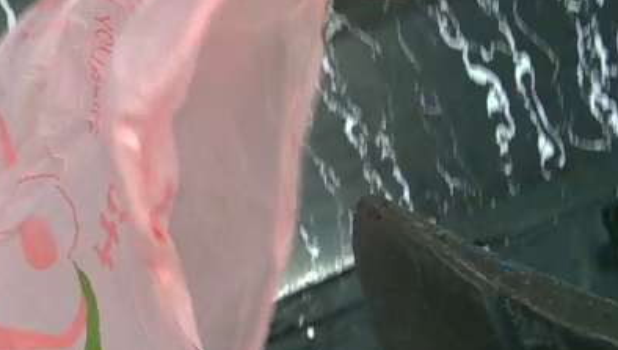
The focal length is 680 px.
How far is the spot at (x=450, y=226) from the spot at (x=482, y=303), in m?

0.529 m

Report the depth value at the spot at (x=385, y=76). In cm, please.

60.9 cm

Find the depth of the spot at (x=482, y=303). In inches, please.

3.9 in

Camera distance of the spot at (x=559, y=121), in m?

0.673 m

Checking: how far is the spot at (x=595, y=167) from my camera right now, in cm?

68.2 cm

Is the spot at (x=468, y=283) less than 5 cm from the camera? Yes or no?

No

